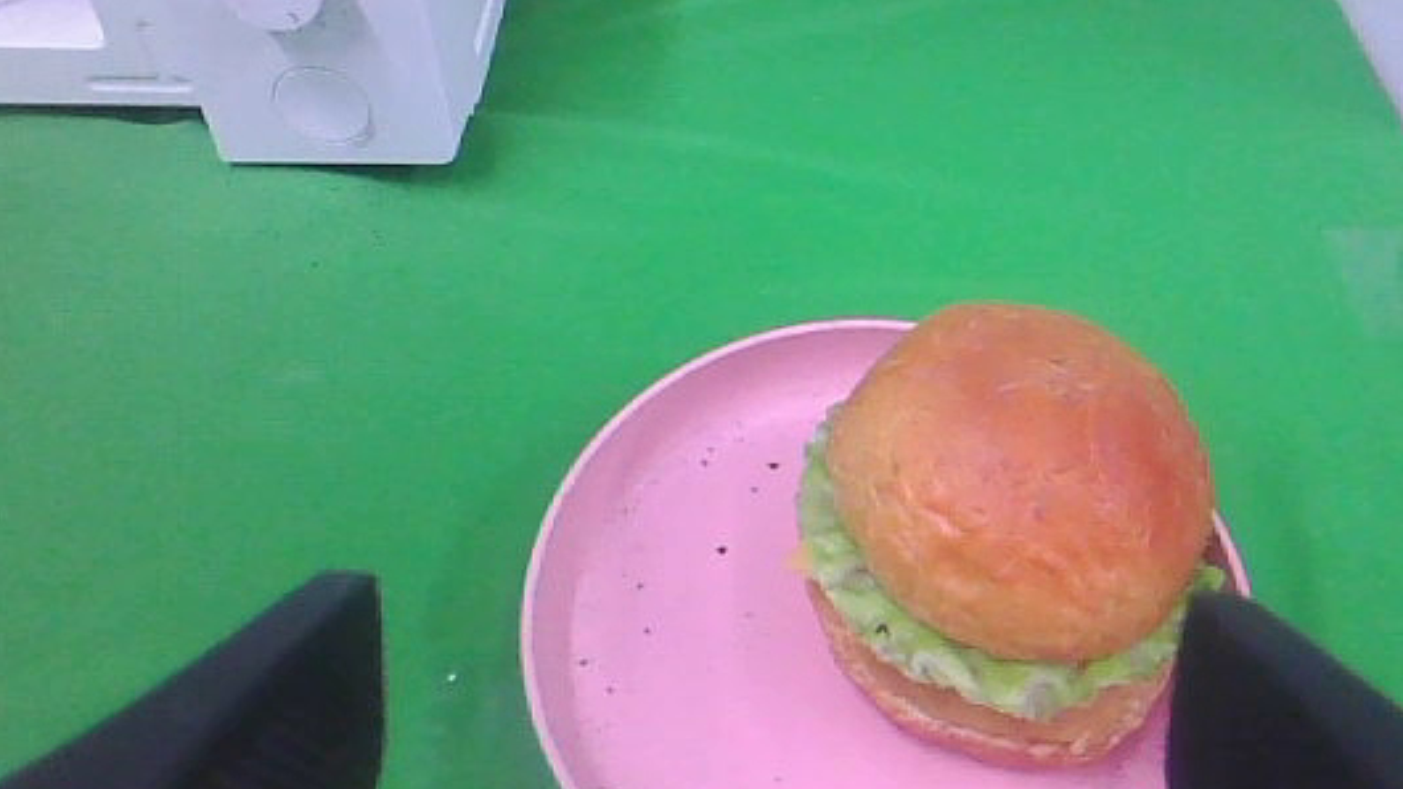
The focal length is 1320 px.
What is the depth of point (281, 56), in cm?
48.9
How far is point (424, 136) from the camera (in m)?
0.519
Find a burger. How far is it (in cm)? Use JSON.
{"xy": [1007, 496], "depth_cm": 31.7}
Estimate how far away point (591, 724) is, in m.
0.374
